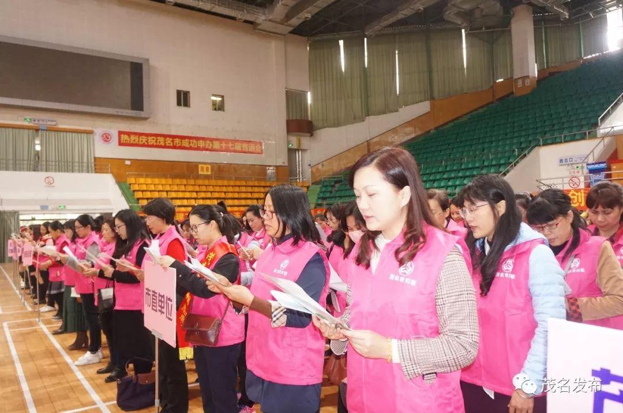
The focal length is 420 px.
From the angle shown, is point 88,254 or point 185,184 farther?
point 185,184

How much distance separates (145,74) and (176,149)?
8.53 feet

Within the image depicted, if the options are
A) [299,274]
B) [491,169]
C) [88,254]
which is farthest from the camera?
[491,169]

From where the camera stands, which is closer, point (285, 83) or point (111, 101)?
point (111, 101)

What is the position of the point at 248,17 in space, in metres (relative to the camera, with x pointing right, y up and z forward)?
(-2.17, 6.50, 14.48)

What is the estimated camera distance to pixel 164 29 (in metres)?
14.4

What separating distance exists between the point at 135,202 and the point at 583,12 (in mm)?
17540

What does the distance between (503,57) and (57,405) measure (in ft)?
60.7

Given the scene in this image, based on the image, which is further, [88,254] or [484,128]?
[484,128]

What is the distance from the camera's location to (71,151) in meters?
12.9

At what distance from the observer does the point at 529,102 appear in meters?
14.1

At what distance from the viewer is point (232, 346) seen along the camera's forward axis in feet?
8.50

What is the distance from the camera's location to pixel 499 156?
11523mm

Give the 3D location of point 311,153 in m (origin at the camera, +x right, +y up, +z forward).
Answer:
(-0.01, 2.30, 18.33)

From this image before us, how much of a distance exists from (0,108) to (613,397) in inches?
581

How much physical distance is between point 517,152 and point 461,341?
1166 cm

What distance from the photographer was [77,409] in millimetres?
3520

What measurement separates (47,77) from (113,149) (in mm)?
2703

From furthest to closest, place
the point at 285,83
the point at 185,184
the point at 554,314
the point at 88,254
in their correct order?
the point at 285,83 → the point at 185,184 → the point at 88,254 → the point at 554,314

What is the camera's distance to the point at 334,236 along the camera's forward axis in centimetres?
353

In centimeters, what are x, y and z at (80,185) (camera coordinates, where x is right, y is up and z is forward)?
(-694, 63, 1264)

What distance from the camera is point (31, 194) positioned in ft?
38.8

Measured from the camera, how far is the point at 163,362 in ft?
9.84
